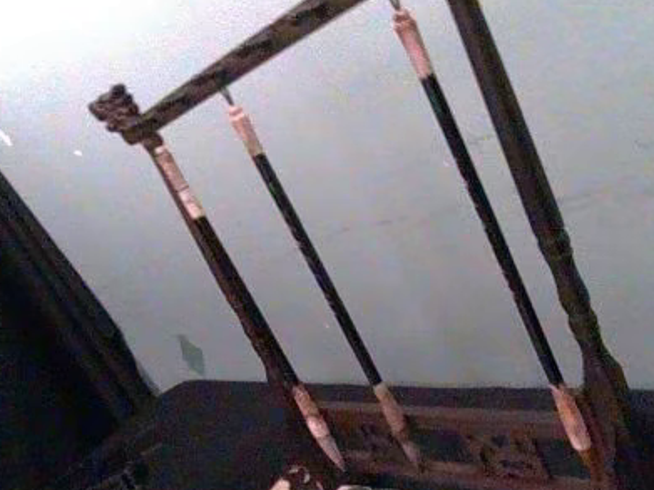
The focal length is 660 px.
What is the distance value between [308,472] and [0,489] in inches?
28.89

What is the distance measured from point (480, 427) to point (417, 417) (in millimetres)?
44

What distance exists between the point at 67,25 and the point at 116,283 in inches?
16.09

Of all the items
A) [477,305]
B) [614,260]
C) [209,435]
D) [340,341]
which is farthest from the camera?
[209,435]

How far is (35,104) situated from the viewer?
2.838 ft

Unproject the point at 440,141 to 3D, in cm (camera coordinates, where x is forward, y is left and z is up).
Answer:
(49.8, -8.4, 7.6)

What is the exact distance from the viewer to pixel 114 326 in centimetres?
110.1

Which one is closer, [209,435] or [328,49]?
[328,49]

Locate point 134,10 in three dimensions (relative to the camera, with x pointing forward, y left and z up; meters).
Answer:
(0.647, 0.184, 0.223)

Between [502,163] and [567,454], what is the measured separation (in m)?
0.203

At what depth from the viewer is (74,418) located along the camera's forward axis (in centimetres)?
107.6

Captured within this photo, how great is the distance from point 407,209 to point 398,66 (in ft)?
0.392

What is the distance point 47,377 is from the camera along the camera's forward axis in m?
1.061

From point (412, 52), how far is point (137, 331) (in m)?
0.885

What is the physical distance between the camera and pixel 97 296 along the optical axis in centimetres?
108.4

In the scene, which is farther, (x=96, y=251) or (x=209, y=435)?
(x=96, y=251)

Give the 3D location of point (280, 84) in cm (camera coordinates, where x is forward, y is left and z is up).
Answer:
(57.0, 4.0, 13.5)

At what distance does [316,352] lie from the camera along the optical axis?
29.24 inches

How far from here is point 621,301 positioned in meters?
0.466

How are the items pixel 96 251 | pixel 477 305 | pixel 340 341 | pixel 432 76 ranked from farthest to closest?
pixel 96 251 > pixel 340 341 > pixel 477 305 > pixel 432 76

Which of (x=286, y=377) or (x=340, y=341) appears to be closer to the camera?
(x=286, y=377)

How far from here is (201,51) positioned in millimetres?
613

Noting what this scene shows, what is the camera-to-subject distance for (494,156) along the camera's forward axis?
0.474 meters
